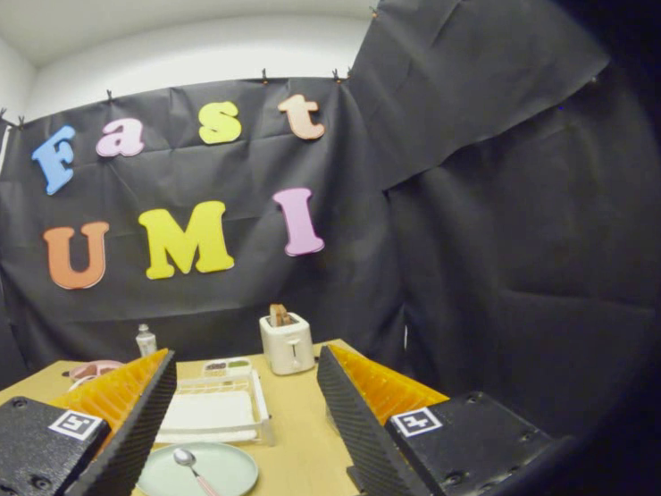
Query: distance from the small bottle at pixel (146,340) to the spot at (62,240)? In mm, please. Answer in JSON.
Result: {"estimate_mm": 625}
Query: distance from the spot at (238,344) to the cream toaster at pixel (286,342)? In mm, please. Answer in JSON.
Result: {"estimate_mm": 360}
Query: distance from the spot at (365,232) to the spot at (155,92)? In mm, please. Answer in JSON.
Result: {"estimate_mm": 1234}
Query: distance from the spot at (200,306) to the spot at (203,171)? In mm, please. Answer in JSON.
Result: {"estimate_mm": 619}
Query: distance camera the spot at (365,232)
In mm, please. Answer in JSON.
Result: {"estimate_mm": 1236}
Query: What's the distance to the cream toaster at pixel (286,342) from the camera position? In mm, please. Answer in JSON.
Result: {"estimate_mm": 748}
